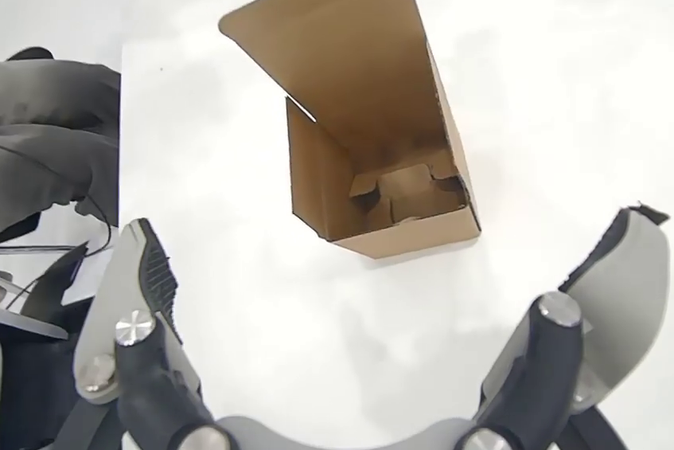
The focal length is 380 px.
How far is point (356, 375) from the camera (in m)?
0.27
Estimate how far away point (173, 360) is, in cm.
7.9
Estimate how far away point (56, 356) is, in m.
0.66
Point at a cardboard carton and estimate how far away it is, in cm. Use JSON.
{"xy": [380, 180], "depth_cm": 29.4}
